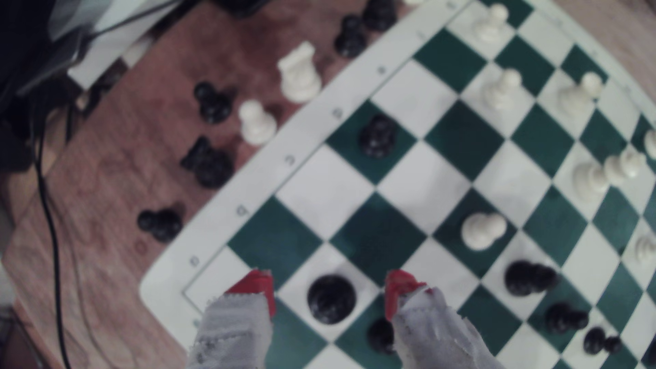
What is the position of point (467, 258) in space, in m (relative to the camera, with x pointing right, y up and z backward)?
(0.064, -0.034, -0.210)

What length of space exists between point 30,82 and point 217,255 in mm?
228

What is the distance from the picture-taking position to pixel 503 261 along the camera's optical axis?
210 mm

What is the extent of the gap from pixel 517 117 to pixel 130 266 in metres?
0.241

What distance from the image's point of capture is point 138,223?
0.603 feet

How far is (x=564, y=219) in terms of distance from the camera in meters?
0.215

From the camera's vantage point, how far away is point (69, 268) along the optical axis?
20.7 centimetres

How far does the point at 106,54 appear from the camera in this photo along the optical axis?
27.6cm

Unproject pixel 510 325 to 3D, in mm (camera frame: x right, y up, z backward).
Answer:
(90, -72, -203)

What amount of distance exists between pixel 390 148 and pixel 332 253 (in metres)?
0.061

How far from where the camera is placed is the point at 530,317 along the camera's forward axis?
8.01 inches

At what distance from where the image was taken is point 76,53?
9.12 inches

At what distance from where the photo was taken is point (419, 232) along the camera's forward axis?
0.213m

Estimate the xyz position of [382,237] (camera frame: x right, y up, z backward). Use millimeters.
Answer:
(19, -22, -212)

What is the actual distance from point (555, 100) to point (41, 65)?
38.1 cm

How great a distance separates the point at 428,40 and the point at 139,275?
0.219 meters

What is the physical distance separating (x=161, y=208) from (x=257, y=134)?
0.069 meters

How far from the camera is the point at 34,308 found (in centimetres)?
20.1
